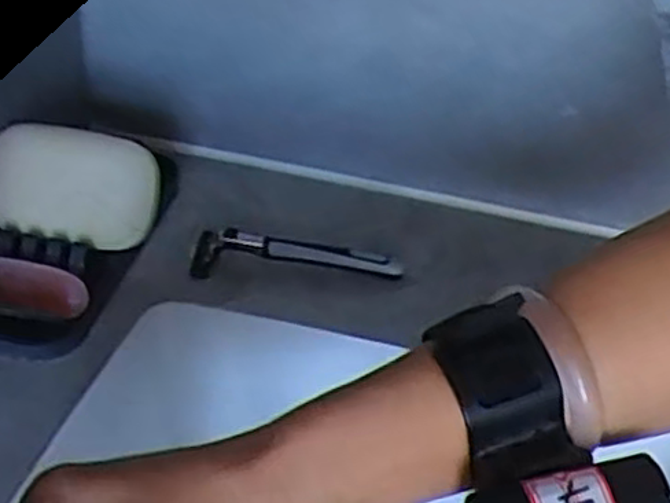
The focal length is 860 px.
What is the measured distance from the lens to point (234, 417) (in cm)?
50.4

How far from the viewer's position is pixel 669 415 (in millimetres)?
310

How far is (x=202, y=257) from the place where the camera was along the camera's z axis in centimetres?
51.2

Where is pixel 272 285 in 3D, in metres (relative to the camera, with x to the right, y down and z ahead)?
(-0.036, 0.020, 0.502)

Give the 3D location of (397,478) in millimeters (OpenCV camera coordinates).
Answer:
(21, 75, 286)

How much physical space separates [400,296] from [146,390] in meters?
0.15

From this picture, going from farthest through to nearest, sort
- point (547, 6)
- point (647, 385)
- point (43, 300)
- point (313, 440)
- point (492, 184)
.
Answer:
point (492, 184) > point (547, 6) > point (43, 300) > point (647, 385) > point (313, 440)

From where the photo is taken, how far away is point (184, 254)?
20.27 inches

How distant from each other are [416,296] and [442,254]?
46 mm

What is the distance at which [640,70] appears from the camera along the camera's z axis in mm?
508

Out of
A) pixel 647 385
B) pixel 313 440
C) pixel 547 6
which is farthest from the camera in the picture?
pixel 547 6

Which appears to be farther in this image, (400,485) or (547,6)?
(547,6)

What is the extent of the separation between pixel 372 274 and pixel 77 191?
0.566 feet

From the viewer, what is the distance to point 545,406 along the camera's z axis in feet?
0.95

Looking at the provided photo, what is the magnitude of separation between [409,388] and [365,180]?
1.018 ft

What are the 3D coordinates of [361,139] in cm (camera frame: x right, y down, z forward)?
(1.8, -7.5, 57.8)

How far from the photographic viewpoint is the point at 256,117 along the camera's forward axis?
1.954 feet

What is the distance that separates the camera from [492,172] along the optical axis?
22.57 inches

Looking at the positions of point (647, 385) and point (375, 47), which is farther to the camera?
point (375, 47)

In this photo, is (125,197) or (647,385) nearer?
(647,385)

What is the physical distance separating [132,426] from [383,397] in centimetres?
26.0

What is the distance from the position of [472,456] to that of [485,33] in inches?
12.74

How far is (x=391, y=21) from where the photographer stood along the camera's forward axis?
511 mm
